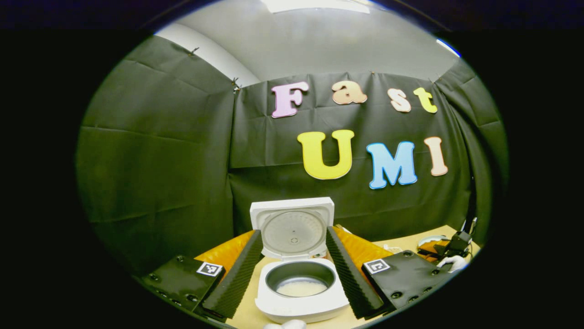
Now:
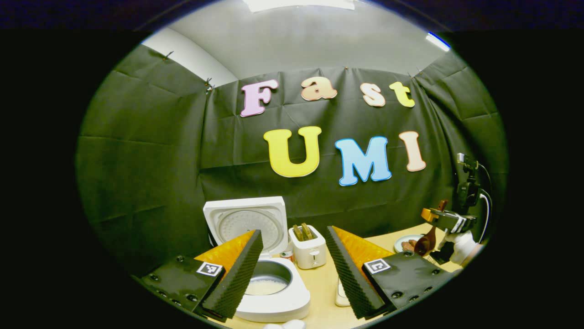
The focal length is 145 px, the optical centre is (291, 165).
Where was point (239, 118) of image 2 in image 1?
[270, 118]
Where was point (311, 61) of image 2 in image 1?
[337, 64]
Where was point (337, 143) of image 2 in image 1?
[369, 147]
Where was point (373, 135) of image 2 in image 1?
[401, 140]
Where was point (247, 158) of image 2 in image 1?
[280, 160]
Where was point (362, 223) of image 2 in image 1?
[388, 225]
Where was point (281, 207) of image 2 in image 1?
[331, 207]
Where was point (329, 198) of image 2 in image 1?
[359, 201]
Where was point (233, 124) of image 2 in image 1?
[265, 125]
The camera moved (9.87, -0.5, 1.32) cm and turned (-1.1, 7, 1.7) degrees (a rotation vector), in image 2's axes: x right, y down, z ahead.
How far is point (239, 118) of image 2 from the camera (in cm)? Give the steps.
Match in image 1: (270, 118)
Lens distortion: too large to triangulate
Depth by eye ≈ 97.1 cm
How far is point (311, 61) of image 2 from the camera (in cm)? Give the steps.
Match in image 1: (337, 64)
Lens distortion: too large to triangulate
Depth by eye ≈ 199.7 cm
